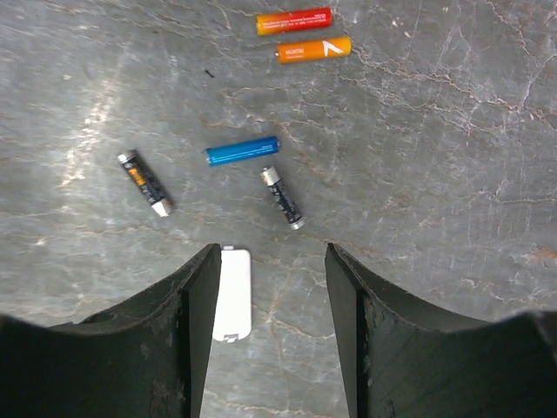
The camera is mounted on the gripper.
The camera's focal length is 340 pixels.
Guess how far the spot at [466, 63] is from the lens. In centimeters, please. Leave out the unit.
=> 21.8
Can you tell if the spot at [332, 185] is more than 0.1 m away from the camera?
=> yes
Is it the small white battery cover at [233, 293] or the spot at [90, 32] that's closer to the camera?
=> spot at [90, 32]
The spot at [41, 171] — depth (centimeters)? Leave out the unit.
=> 19.2
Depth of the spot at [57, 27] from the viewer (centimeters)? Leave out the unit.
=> 17.8
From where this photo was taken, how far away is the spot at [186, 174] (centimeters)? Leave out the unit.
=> 20.5
